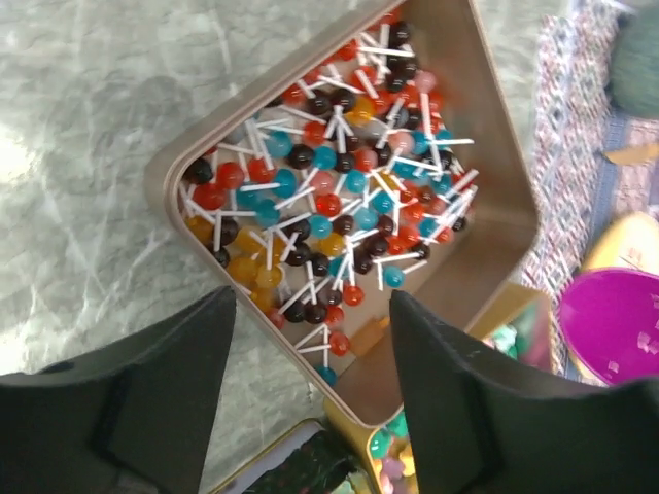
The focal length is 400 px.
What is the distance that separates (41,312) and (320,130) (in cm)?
16.2

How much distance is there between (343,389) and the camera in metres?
0.263

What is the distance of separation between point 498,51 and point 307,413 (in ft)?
0.980

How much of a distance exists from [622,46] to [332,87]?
322 mm

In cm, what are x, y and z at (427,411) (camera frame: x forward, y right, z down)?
(9.7, 2.4, 3.9)

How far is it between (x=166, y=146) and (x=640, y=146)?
50.4cm

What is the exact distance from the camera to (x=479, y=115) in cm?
24.9

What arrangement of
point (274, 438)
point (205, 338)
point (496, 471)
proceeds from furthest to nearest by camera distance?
1. point (274, 438)
2. point (205, 338)
3. point (496, 471)

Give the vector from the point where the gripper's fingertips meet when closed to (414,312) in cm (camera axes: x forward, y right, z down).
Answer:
(-3.3, 3.1, 0.0)

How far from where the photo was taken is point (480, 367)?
7.8cm

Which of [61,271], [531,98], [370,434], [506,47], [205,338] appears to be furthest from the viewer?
[531,98]

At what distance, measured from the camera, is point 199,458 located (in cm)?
11.2

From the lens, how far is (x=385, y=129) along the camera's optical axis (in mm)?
242

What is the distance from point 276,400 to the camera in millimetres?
259

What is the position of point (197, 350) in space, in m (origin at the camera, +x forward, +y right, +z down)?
(0.109, -0.036, 0.027)

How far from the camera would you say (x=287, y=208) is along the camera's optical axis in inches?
8.79

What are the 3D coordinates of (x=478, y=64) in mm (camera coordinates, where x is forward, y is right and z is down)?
(223, 84, -103)

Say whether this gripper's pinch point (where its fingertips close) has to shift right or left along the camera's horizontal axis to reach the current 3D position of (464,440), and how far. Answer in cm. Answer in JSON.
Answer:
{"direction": "right", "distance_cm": 3.0}

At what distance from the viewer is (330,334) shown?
0.852 feet

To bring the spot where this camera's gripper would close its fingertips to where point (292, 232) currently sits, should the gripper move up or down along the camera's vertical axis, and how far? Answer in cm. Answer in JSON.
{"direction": "up", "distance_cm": 2.7}

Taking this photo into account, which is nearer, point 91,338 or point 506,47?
point 91,338

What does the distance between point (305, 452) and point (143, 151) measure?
7.80 inches

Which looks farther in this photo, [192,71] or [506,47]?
[506,47]

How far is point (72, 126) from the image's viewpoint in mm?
172

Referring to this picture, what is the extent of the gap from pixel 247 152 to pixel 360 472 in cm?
19.6

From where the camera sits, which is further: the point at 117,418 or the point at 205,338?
the point at 205,338

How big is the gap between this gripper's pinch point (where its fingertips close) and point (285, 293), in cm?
9.1
